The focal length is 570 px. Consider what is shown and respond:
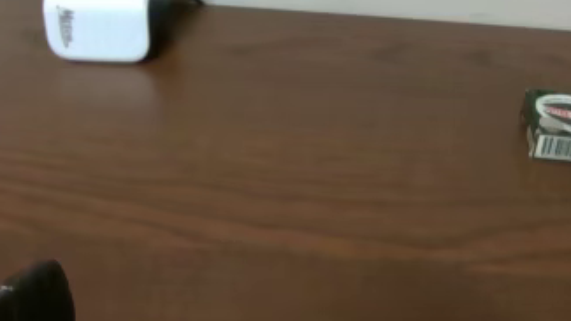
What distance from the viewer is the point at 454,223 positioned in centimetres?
34.6

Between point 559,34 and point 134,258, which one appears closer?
point 134,258

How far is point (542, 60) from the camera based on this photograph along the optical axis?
1.682ft

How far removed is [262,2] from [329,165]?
286 mm

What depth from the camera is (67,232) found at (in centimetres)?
35.4

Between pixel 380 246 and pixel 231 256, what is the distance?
0.085 meters

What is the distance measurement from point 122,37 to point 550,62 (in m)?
0.391

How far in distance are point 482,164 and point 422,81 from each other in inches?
4.68

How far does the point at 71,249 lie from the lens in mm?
342

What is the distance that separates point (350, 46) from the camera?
541mm

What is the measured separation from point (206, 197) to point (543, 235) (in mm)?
210

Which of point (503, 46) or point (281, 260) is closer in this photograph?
point (281, 260)

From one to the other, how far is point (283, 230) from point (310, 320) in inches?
2.56

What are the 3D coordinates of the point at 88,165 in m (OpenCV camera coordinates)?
(-0.131, 0.002, 0.404)

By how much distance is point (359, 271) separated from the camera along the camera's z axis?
1.051 feet

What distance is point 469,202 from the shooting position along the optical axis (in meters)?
0.361

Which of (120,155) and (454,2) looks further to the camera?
(454,2)

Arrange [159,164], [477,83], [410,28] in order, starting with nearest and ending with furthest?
[159,164], [477,83], [410,28]

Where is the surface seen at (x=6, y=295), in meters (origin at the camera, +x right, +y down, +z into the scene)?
(-0.039, 0.019, 0.087)

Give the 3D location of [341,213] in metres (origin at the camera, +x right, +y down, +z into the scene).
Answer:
(0.036, 0.032, 0.358)

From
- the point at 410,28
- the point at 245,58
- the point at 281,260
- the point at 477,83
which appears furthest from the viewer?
the point at 410,28

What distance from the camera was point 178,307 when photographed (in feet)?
1.004

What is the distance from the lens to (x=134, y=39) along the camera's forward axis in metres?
0.492
